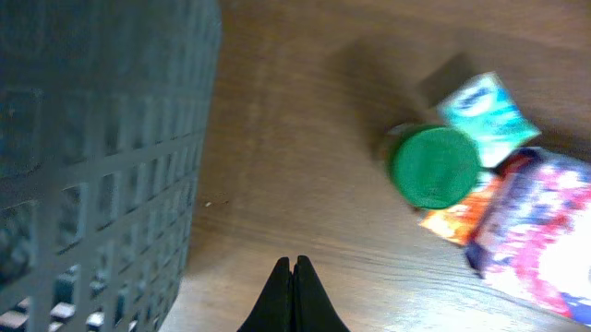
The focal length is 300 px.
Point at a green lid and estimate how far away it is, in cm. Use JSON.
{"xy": [434, 170], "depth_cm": 23.2}
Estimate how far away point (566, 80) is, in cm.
29.0
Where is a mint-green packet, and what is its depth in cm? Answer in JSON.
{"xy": [478, 110], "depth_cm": 27.1}
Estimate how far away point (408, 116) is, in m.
0.308
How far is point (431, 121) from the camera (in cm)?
30.7
